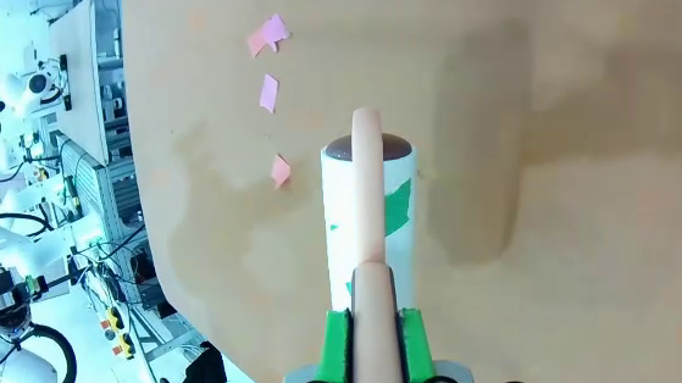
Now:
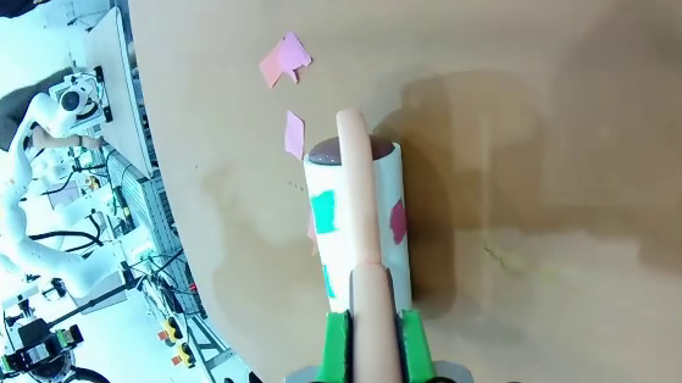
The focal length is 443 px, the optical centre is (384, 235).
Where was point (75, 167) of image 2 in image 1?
[25, 157]
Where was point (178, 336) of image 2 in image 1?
[120, 326]
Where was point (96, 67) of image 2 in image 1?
[61, 56]
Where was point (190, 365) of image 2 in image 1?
[130, 356]
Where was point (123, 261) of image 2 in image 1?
[73, 246]
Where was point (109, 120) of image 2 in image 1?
[68, 108]
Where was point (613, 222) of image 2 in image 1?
[488, 129]
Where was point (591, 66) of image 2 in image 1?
[473, 32]
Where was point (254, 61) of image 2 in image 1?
[242, 36]
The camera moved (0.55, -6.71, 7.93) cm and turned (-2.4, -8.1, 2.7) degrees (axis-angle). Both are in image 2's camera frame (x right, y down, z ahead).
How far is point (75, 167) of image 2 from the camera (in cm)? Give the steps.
Match in image 1: (25, 157)
Lens distortion: too large to triangulate
Depth by eye ~ 303.2 cm
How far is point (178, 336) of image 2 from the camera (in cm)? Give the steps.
Match in image 1: (120, 326)
Lens distortion: too large to triangulate
Depth by eye ~ 169.8 cm
